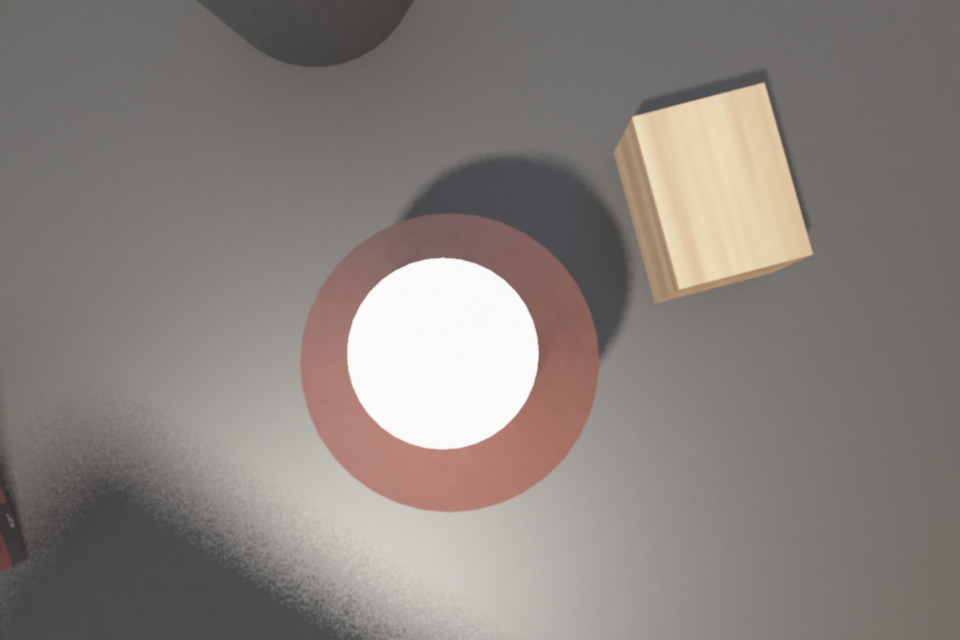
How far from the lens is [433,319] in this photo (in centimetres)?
19.5

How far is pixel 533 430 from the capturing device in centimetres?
21.9

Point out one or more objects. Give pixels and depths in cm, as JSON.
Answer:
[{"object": "block", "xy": [710, 193], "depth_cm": 28.9}]

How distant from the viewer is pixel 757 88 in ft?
0.953

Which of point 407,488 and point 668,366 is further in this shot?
point 668,366

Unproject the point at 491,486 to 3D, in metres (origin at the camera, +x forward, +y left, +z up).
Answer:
(0.226, -0.002, -0.031)

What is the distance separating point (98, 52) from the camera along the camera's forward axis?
0.333 metres

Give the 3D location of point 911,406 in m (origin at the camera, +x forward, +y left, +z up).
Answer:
(0.326, -0.114, -0.023)

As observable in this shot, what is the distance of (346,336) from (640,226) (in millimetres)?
124

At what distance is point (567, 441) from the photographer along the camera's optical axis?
231 mm

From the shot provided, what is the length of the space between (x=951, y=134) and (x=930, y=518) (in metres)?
0.103

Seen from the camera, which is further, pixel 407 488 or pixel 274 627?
pixel 274 627

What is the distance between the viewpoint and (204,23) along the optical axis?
0.334m

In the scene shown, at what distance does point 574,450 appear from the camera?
32.6cm

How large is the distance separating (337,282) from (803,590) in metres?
0.165

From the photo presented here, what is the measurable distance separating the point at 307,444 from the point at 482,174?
8.6 cm

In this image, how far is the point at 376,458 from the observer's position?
0.223 metres

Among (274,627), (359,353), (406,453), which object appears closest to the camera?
(359,353)
